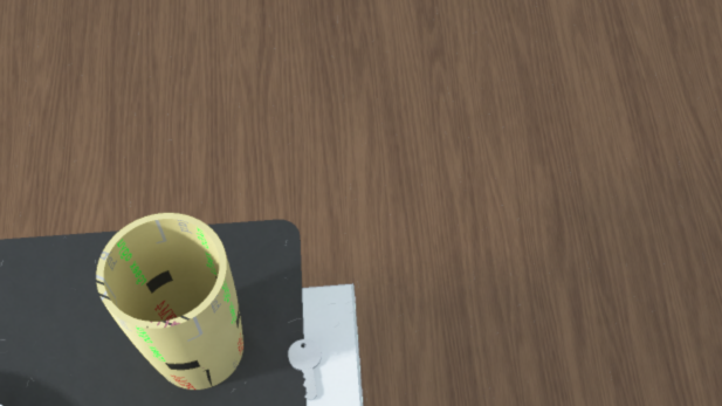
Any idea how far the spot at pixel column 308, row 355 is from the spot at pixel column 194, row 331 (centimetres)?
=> 12.4 centimeters
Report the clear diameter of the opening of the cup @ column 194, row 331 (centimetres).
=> 7.2 centimeters
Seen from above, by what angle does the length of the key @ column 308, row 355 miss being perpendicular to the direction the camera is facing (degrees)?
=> 81°
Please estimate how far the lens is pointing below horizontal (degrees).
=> 58°
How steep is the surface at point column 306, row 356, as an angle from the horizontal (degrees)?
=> 0°
